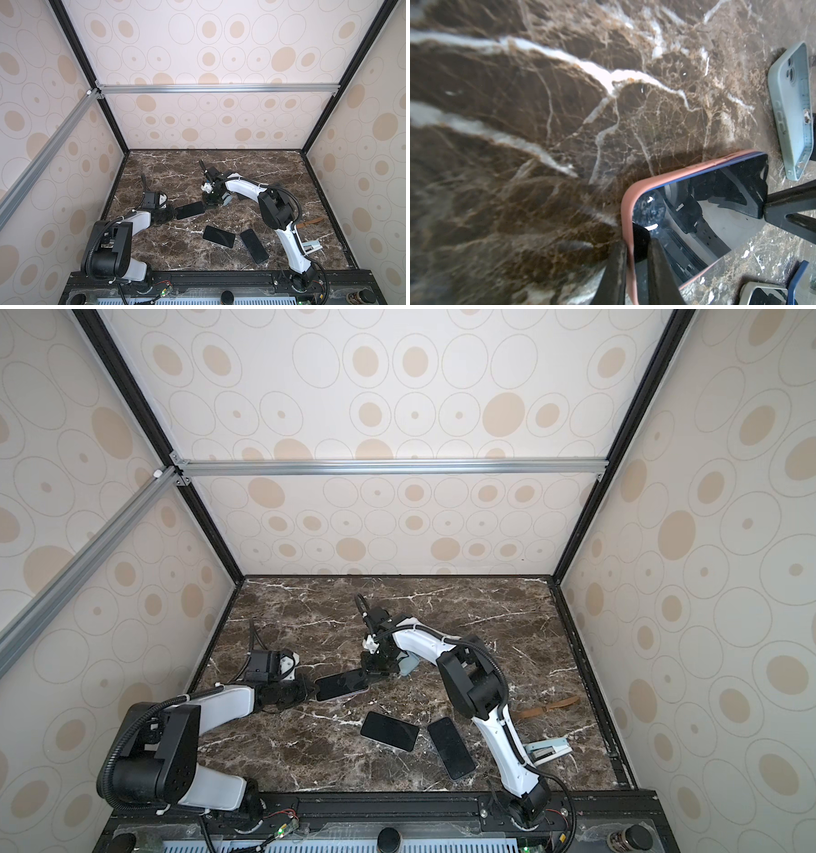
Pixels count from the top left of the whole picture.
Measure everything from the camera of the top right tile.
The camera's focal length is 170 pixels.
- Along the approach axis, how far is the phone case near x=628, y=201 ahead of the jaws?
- 0.3 in
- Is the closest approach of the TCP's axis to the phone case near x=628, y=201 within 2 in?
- yes
